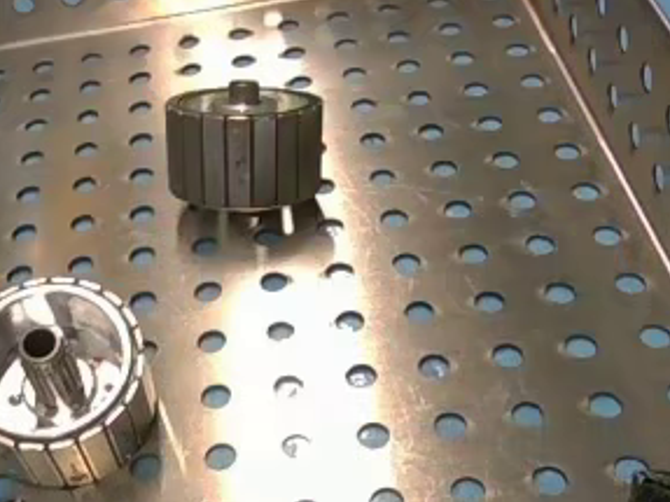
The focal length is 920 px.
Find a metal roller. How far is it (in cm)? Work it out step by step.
Location: (243, 141)
Opposite edges: (169, 147), (320, 147)
Size in pixels = 320 - 169 = 151 px
Physical size ≈ 3.6 cm
Depth = focal length · physical size / size in pixels = 920 · 3.6 / 151 = 21.9 cm
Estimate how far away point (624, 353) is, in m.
0.189
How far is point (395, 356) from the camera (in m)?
0.198
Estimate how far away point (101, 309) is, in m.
0.183
